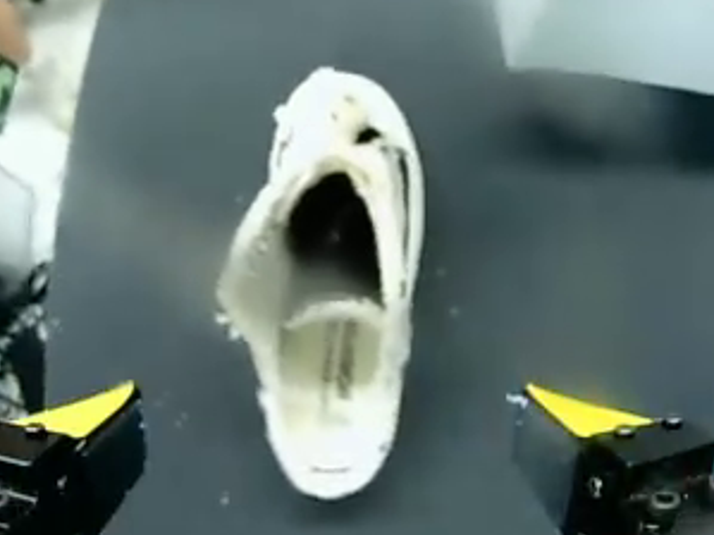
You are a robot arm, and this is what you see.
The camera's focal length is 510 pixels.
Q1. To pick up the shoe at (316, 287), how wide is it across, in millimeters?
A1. 92

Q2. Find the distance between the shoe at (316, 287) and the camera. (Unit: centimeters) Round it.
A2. 26

